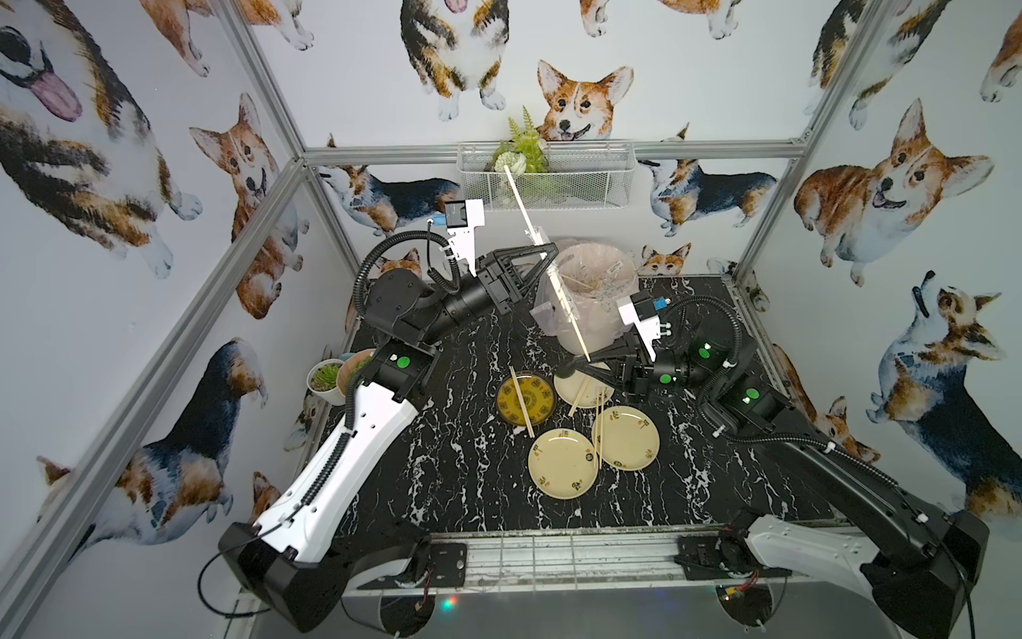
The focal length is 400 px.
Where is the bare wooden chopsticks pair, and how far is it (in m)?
(528, 420), 0.920 m
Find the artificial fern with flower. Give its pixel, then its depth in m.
(524, 151), 0.844 m
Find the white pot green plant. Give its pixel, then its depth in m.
(322, 379), 0.891 m
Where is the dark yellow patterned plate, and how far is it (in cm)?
(540, 396), 98.3 cm
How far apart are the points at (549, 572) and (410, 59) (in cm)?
105.0
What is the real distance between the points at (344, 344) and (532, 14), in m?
0.947
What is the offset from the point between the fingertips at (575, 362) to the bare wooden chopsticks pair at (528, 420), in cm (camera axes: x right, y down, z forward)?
-7.7, 17.6, 33.7
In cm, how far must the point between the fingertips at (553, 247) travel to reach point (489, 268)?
9.7
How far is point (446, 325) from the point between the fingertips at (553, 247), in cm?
16.8
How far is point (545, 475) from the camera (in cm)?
85.4
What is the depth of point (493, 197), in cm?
90.5
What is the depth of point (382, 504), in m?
0.832
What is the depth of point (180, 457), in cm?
61.0
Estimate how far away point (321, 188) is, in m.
0.999
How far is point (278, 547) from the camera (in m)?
0.380
